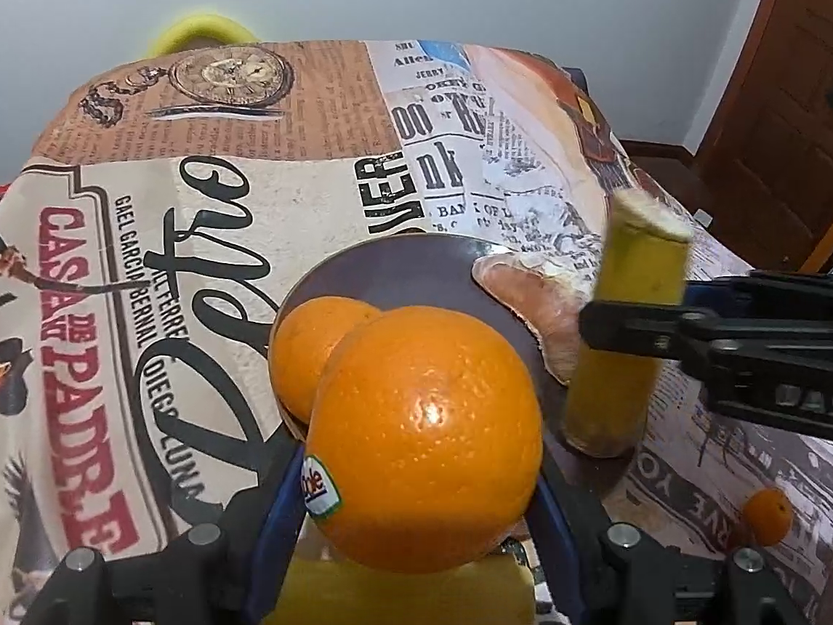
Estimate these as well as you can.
The big orange at (424, 443) is approximately 5 cm in width.
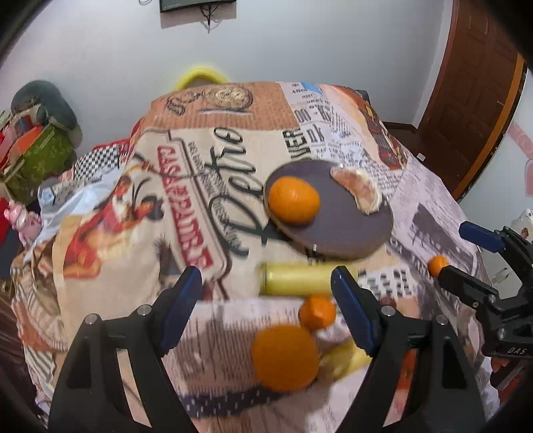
The large orange at (293, 200) is approximately 6 cm in width.
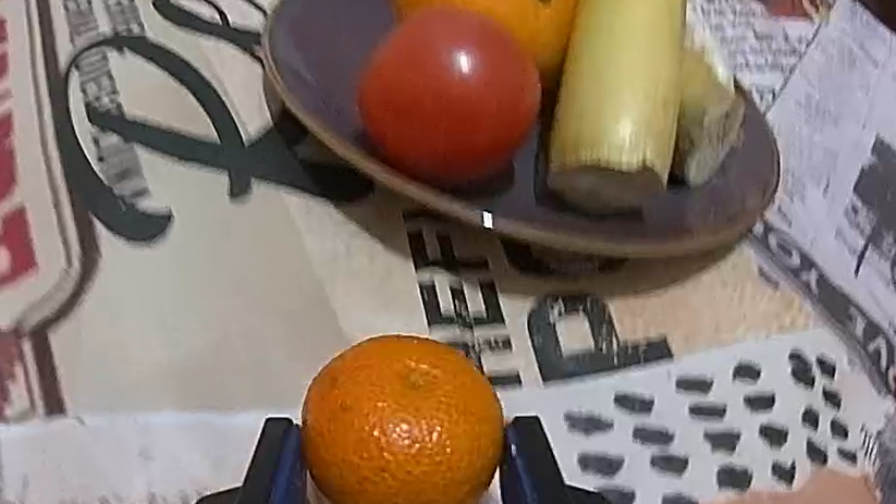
The red tomato at (450, 87) is approximately 5 cm in width.
